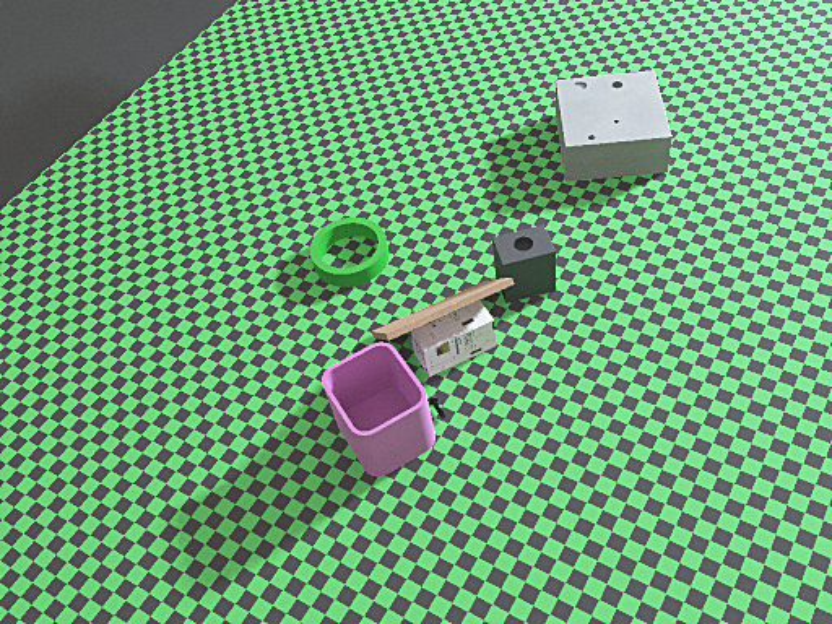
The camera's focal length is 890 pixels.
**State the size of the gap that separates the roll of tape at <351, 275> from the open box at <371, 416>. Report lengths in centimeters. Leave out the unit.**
15.7

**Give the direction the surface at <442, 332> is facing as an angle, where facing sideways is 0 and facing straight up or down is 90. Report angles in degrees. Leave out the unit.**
89

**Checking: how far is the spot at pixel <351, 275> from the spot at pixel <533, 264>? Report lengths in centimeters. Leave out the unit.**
22.1

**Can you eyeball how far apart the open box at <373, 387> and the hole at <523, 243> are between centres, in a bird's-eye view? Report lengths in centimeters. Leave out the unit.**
24.9

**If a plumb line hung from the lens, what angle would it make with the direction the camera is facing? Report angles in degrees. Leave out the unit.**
40

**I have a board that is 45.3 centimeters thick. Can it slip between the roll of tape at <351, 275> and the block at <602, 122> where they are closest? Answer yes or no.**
No

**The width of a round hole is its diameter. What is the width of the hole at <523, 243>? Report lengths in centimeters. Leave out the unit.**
2.2

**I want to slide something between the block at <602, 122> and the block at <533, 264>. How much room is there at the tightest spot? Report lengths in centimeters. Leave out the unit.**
14.4

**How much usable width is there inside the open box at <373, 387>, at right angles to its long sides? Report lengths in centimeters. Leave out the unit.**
7.5

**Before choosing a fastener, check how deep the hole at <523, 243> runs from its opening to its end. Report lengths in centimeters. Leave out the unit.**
1.1

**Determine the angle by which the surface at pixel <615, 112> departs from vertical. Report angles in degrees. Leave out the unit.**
90

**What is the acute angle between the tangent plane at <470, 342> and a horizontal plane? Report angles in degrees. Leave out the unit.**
90

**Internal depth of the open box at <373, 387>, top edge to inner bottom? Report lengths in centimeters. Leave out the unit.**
7.7

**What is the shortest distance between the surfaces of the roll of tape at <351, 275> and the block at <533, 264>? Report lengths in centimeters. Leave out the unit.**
13.7

